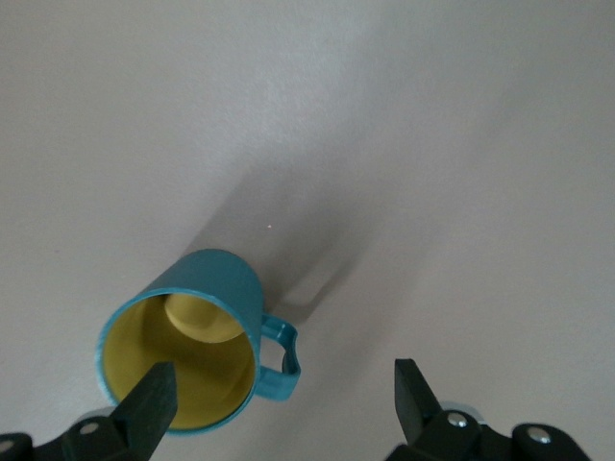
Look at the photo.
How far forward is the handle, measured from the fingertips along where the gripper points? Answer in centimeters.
5.2 cm

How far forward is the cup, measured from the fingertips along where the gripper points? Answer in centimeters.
11.2 cm

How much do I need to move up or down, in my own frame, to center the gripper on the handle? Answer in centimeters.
down by 3.7 cm

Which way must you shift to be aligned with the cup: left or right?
left

